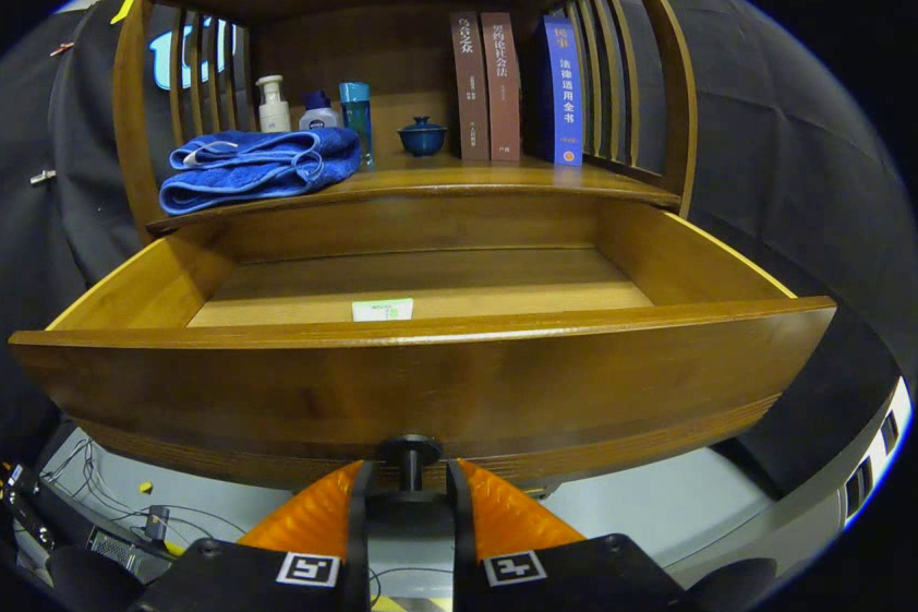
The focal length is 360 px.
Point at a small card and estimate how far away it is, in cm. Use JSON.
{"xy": [382, 310], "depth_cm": 33.4}
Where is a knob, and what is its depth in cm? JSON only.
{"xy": [410, 453], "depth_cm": 13.4}
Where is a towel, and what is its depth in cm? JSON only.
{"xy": [258, 166], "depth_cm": 26.4}
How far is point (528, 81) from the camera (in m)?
0.411
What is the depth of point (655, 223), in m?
0.281
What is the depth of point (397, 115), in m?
0.510
